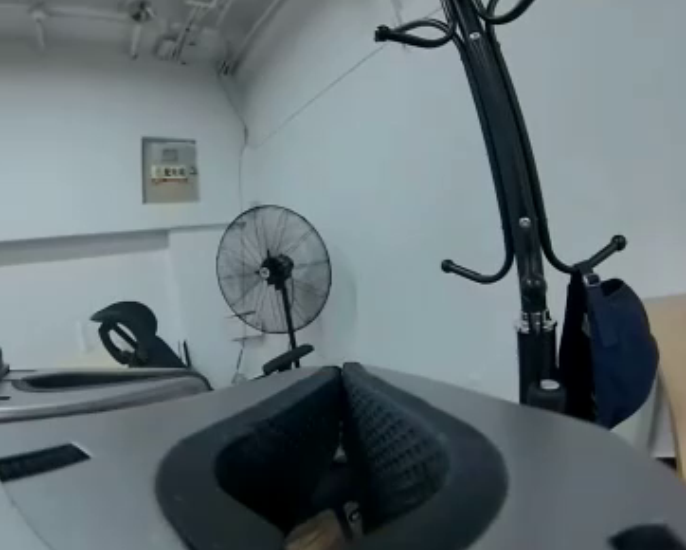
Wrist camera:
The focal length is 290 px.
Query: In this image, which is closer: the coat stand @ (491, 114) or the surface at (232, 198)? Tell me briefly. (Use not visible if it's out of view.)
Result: The coat stand @ (491, 114) is closer to the camera.
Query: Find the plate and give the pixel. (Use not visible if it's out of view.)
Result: not visible
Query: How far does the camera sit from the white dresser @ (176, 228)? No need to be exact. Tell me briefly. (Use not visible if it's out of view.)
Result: not visible
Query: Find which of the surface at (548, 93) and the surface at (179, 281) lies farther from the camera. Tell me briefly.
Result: The farther one is the surface at (179, 281).
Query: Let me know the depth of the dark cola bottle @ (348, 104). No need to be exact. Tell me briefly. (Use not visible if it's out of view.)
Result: not visible
